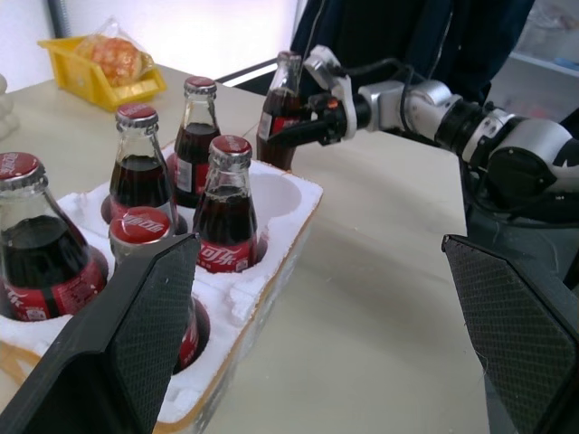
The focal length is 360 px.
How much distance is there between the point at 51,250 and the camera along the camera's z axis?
0.205 m

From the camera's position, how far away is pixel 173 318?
81mm

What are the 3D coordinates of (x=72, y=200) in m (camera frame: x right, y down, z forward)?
(-0.170, -0.014, 0.281)

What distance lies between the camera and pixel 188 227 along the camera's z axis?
0.334 metres

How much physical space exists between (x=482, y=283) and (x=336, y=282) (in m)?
0.315

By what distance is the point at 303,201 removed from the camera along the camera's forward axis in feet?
1.120

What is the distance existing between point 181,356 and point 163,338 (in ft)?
0.486

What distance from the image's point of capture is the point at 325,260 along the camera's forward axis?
16.25 inches

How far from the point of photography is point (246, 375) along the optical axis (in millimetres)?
298

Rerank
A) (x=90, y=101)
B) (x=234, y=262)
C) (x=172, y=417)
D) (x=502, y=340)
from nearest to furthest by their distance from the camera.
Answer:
1. (x=502, y=340)
2. (x=172, y=417)
3. (x=234, y=262)
4. (x=90, y=101)

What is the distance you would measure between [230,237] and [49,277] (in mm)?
112

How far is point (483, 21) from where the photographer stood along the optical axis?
30.83 inches

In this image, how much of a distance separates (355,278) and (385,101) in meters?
0.206

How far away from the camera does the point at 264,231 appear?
1.015 ft

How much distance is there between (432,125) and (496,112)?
0.206 feet

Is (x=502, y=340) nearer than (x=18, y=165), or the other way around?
(x=502, y=340)

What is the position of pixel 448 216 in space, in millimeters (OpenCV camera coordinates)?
(241, -2, 537)

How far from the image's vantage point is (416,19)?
2.651 ft

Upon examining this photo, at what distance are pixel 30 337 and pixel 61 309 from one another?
2.3cm

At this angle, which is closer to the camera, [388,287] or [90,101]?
[388,287]

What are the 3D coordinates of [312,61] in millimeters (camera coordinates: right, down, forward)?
(28, -181, 414)

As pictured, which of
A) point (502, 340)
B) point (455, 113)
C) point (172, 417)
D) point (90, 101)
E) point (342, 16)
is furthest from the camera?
point (342, 16)

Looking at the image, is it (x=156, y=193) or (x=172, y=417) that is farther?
(x=156, y=193)
